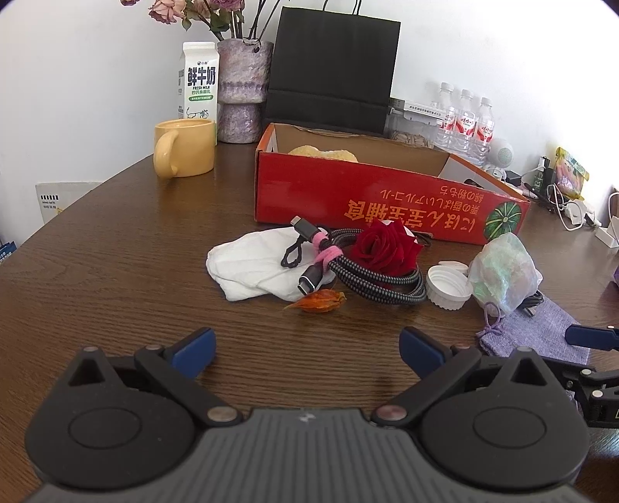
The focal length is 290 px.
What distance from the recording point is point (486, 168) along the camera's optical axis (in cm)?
66.0

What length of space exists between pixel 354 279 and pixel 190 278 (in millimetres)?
120

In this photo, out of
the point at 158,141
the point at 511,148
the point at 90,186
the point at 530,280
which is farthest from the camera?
the point at 90,186

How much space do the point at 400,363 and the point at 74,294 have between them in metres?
0.239

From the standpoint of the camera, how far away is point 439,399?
64 millimetres

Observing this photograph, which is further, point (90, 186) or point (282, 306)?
point (90, 186)

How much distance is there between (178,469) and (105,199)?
37.7 cm

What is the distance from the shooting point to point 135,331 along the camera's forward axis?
155 mm

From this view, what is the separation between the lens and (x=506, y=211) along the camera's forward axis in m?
0.281

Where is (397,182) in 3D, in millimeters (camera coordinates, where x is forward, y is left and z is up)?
(258, -85, 72)

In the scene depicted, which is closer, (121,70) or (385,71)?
(385,71)

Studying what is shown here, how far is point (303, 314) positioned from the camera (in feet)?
0.617

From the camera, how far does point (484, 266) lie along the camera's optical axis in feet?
0.648

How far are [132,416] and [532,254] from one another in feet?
1.495

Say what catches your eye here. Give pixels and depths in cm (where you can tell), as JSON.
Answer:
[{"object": "crumpled white cloth", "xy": [255, 267], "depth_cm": 20.4}, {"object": "milk carton", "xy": [199, 79], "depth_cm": 46.5}, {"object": "small orange dried husk", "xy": [319, 301], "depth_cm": 18.4}, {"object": "yellow mug", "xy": [185, 153], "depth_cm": 36.4}, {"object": "coiled braided cable", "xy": [371, 277]}, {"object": "red rose", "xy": [387, 248], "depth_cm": 20.3}]

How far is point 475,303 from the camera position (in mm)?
216

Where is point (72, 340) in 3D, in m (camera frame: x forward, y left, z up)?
(0.135, 0.153, -0.053)

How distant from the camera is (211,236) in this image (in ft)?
0.841
